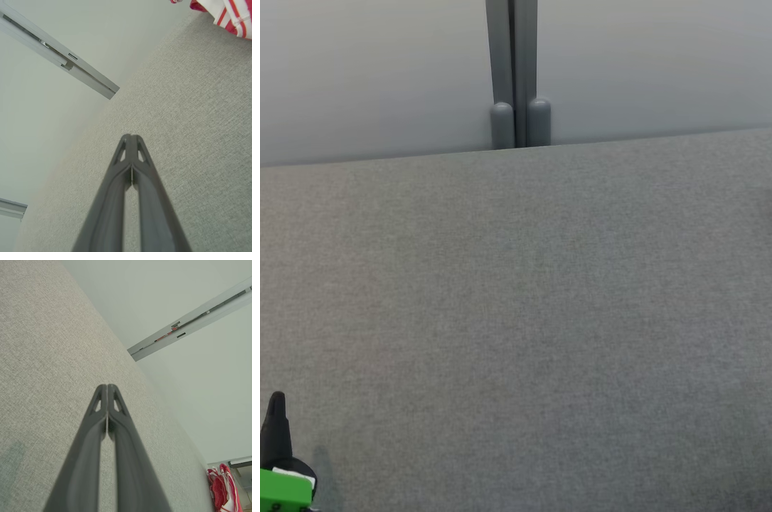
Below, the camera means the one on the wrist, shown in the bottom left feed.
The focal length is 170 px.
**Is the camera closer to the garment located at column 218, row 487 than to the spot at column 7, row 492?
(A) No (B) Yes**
(A) No

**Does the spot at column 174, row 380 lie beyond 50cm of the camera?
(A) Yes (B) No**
(A) Yes

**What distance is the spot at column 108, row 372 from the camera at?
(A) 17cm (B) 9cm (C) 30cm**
(C) 30cm

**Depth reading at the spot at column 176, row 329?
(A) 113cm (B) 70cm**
(B) 70cm

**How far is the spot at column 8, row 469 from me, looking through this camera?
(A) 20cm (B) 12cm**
(B) 12cm

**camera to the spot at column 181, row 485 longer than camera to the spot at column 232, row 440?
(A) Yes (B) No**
(B) No

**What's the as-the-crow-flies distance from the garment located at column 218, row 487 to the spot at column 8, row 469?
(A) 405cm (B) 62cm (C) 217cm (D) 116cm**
(B) 62cm

